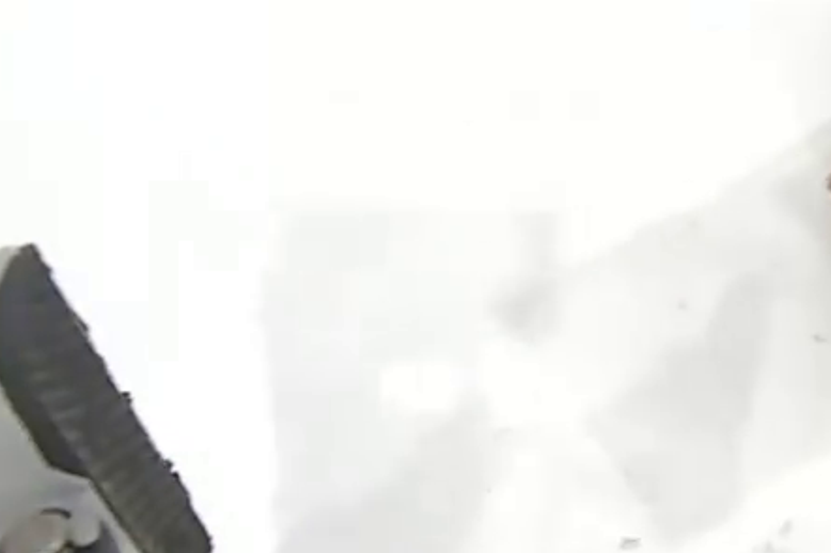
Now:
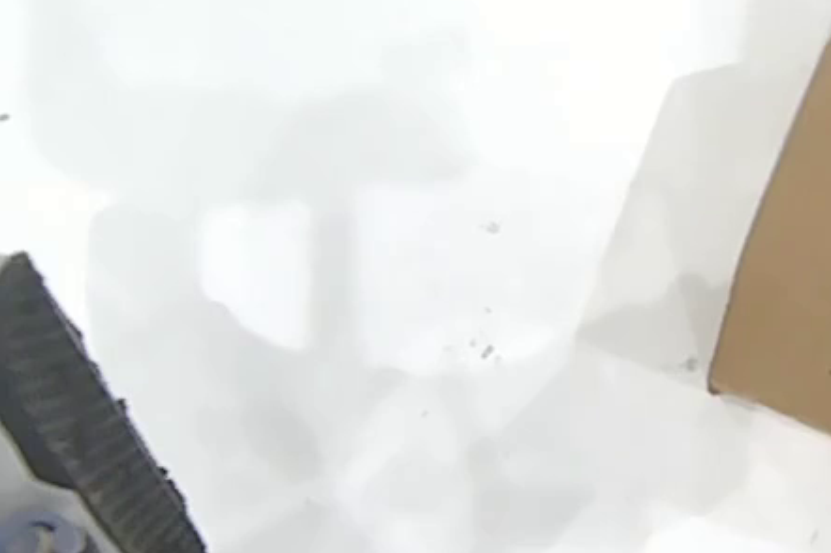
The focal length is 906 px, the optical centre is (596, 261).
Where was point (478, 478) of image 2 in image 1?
[668, 394]
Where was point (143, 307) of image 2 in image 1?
[473, 242]
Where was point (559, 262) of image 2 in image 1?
[733, 254]
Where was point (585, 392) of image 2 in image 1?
[745, 346]
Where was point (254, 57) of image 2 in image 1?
[557, 100]
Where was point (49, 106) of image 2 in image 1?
[438, 114]
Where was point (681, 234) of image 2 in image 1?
[818, 248]
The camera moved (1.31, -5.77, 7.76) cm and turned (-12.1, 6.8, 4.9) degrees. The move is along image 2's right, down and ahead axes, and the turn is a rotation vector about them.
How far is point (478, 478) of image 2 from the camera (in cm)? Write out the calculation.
In image 1: (668, 394)
Lens distortion: small
With the camera's turn undone = (668, 394) rotated by (12.1, -6.8, -4.9) degrees = (563, 200)
Shift in y = 200 - 478 = -278 px
Pixels from centre = 200 - 261 = -61 px
Depth = (focal length × move down - pixels from centre × move ahead) / shift = (906 × (-5.77) - (-61) × 7.76) / (-278) = (-5227.62 - (-473.36)) / (-278) = -4754.26 / (-278) = 17.1 cm
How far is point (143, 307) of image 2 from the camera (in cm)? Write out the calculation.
In image 1: (473, 242)
Lens distortion: small
With the camera's turn undone = (473, 242) rotated by (12.1, -6.8, -4.9) degrees = (346, 60)
Shift in y = 60 - 307 = -247 px
Pixels from centre = 60 - 261 = -201 px
Depth = (focal length × move down - pixels from centre × move ahead) / shift = (906 × (-5.77) - (-201) × 7.76) / (-247) = (-5227.62 - (-1559.76)) / (-247) = -3667.86 / (-247) = 14.8 cm
